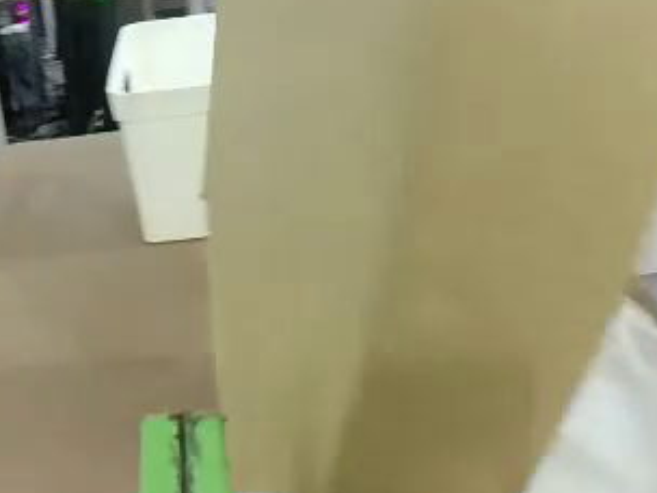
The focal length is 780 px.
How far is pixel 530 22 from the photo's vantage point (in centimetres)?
8.9

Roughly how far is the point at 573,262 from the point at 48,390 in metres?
0.460

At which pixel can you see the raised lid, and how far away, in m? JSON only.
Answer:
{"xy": [448, 139], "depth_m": 0.094}

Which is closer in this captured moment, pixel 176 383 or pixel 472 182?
pixel 472 182

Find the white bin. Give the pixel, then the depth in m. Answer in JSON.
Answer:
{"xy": [163, 126], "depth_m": 0.606}

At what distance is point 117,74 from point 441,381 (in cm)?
58.6

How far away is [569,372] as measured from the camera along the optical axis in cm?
11.5

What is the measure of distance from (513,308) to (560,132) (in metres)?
0.026

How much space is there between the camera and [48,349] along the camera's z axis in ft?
1.765

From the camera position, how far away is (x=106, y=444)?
1.491 feet

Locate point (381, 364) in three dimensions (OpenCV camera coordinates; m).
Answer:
(0.008, 0.017, 0.111)

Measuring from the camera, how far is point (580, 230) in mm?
103

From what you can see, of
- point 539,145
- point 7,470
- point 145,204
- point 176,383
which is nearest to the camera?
point 539,145

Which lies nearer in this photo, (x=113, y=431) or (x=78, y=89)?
(x=113, y=431)

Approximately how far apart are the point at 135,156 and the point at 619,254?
554 mm

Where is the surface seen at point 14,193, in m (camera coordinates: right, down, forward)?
(-0.328, -0.054, 0.774)

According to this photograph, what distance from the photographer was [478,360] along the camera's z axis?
112mm

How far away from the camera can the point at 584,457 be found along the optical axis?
1.012ft

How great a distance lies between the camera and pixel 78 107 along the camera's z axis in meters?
3.220
